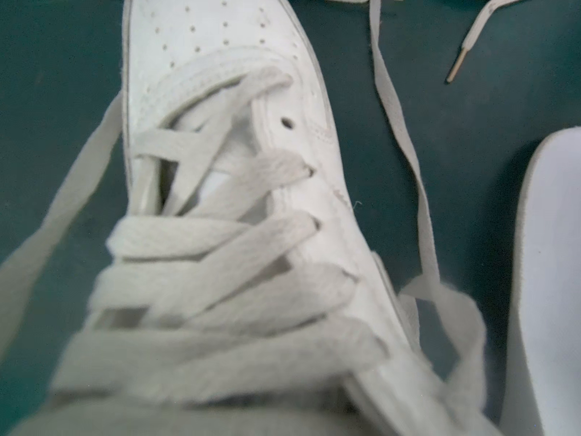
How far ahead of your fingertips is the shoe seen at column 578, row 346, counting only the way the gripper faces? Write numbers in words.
Two centimetres
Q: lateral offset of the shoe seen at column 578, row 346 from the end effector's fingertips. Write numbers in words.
Right thirteen centimetres
